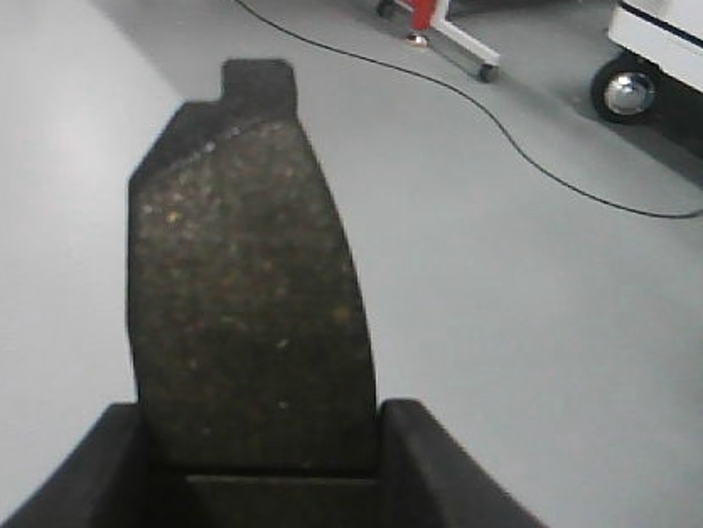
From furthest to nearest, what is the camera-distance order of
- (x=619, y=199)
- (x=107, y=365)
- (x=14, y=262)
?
(x=619, y=199) > (x=14, y=262) > (x=107, y=365)

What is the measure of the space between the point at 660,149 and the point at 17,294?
1.74 metres

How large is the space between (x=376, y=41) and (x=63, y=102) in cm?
105.8

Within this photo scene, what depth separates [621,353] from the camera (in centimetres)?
169.0

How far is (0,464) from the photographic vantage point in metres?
1.22

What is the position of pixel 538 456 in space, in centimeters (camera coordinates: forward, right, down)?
(144.9, 31.0, 32.2)

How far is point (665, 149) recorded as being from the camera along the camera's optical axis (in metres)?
2.38

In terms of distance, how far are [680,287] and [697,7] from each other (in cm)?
74.7

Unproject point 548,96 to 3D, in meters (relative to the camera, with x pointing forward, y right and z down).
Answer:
(2.536, 0.578, -0.495)

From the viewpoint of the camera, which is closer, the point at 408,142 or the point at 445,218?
the point at 445,218

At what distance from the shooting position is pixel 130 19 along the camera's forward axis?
2.50m

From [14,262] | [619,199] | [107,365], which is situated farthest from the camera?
[619,199]

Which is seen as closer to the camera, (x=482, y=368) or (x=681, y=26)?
(x=482, y=368)

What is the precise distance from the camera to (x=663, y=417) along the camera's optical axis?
1.57 metres

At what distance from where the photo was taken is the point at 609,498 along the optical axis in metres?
1.41

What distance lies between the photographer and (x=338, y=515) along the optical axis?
0.12 meters

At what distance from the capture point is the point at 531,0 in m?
3.14

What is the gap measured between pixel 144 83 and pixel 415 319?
105.4cm

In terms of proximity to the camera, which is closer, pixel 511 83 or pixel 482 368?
pixel 482 368

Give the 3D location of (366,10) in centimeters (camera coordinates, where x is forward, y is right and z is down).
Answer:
(284.0, 5.0, -86.0)

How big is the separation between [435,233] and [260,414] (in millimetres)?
1798

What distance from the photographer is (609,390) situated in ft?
5.26

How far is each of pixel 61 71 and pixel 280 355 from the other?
7.438 ft
